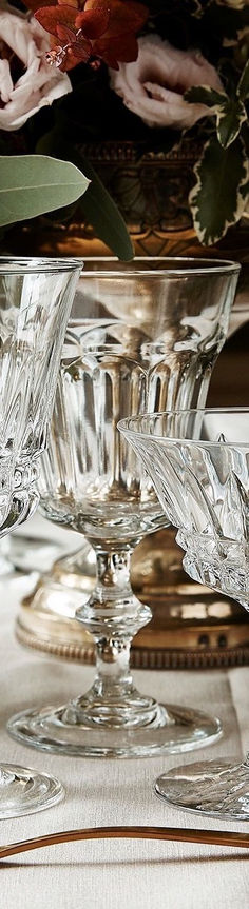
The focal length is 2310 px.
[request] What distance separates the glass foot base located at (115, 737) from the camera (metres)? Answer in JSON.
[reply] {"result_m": 0.828}
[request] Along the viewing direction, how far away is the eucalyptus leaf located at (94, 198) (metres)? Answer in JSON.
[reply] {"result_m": 0.859}
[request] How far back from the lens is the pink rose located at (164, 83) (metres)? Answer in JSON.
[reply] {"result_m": 0.872}
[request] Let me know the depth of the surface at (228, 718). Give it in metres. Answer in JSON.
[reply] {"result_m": 0.848}
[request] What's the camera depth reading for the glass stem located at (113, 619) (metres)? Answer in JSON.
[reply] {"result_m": 0.831}
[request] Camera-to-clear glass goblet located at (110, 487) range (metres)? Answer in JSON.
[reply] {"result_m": 0.821}
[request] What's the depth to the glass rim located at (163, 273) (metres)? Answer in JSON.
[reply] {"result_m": 0.807}
